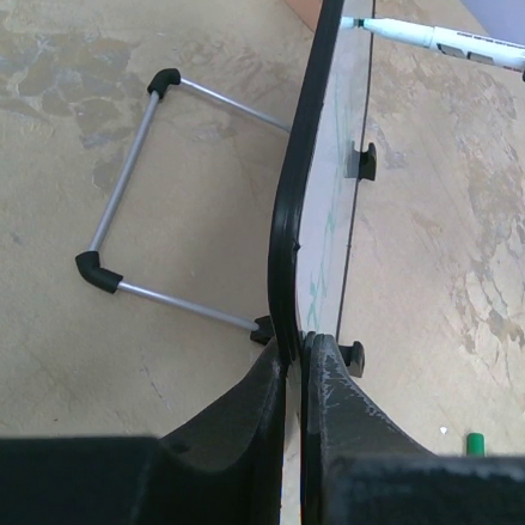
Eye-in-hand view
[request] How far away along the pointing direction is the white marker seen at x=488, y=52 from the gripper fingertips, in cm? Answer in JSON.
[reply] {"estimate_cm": 12.2}
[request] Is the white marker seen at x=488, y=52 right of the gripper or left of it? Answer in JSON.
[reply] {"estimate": "right"}
